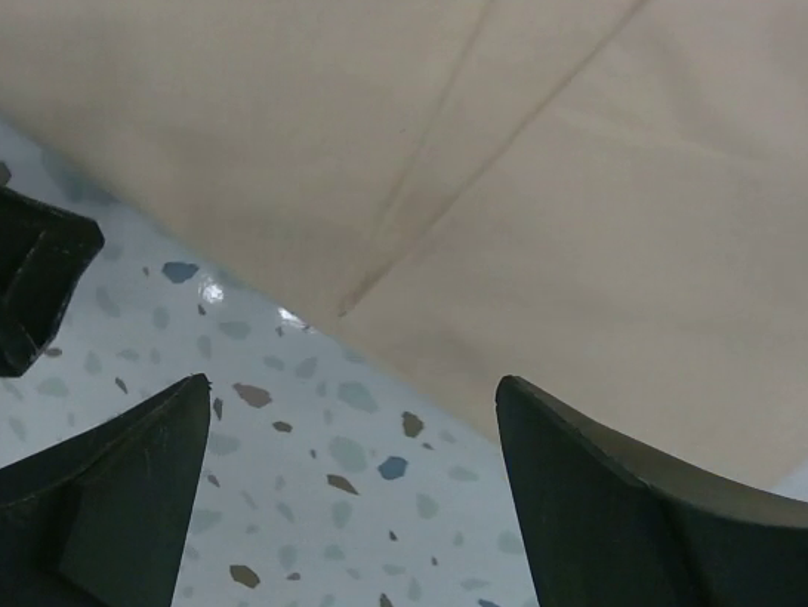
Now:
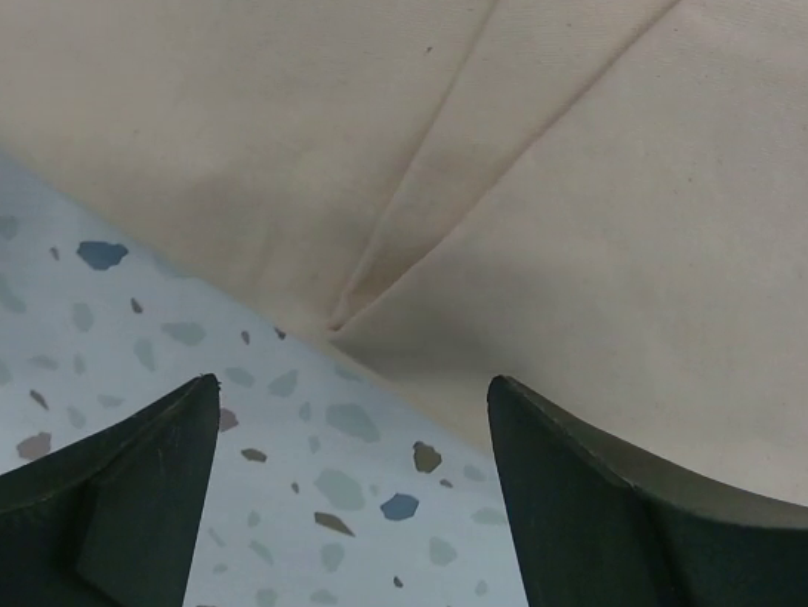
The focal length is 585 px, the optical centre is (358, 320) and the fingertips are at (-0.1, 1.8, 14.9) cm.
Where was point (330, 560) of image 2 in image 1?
[340, 517]
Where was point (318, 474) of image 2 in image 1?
[331, 441]
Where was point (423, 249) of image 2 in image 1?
[401, 256]
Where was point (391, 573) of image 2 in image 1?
[387, 528]
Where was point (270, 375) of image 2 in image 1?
[296, 360]
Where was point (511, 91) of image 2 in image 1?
[453, 154]
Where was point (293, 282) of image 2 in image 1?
[313, 287]
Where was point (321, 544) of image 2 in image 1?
[333, 502]
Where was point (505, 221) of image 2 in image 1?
[455, 237]
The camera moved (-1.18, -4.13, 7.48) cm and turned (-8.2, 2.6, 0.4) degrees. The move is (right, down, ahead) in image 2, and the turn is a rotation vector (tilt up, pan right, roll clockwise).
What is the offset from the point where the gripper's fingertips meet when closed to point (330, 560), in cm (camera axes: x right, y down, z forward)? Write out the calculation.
Match in image 1: (340, 517)
Lens distortion: small
Without the rotation = (340, 517) rotated by (8.2, -2.6, -0.4) degrees = (316, 428)
Shift in y = 428 - 560 = -132 px
Pixels from centre = 428 - 320 = 108 px
Depth = (focal length * move down - pixels from centre * move ahead) / shift = (585 * (-4.13) - 108 * 7.48) / (-132) = (-2416.05 - 807.84) / (-132) = -3223.89 / (-132) = 24.4 cm
Right of the camera = (x - centre x) * depth / focal length = (330 - 358) * 24.4 / 585 = -1.2 cm
Down from the camera = (y - centre y) * depth / focal length = (560 - 320) * 24.4 / 585 = 10.0 cm
Offset = (right, down, depth) - fingertips = (-1.2, 10.0, 24.4) - (-0.1, 1.8, 14.9) = (-1.1, 8.2, 9.5) cm
Would the fingertips close on that exact spot? no
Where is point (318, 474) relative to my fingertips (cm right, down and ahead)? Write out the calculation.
Match in image 1: (331, 441)
Lens distortion: small
Without the rotation = (331, 441) rotated by (8.2, -2.6, -0.4) degrees = (306, 356)
Shift in y = 356 - 474 = -118 px
Pixels from centre = 356 - 320 = 36 px
Depth = (focal length * move down - pixels from centre * move ahead) / shift = (585 * (-4.13) - 36 * 7.48) / (-118) = (-2416.05 - 269.28) / (-118) = -2685.33 / (-118) = 22.8 cm
Right of the camera = (x - centre x) * depth / focal length = (318 - 358) * 22.8 / 585 = -1.6 cm
Down from the camera = (y - centre y) * depth / focal length = (474 - 320) * 22.8 / 585 = 6.0 cm
Offset = (right, down, depth) - fingertips = (-1.6, 6.0, 22.8) - (-0.1, 1.8, 14.9) = (-1.5, 4.2, 7.9) cm
Would the fingertips close on that exact spot? no
